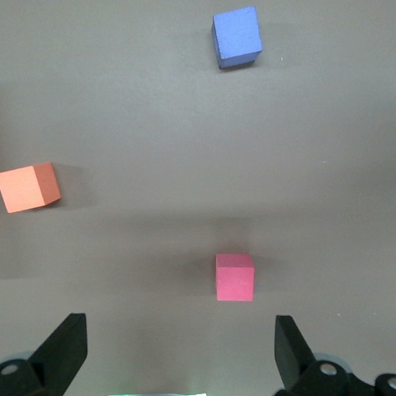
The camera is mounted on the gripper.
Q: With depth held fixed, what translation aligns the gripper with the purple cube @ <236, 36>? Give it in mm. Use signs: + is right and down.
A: 57, -264
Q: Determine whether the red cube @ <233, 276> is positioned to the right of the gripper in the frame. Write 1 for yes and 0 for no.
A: 1
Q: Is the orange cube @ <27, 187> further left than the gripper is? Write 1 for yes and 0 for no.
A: 1
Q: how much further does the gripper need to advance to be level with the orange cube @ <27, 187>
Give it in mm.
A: 319
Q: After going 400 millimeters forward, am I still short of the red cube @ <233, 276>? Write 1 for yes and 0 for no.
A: 0
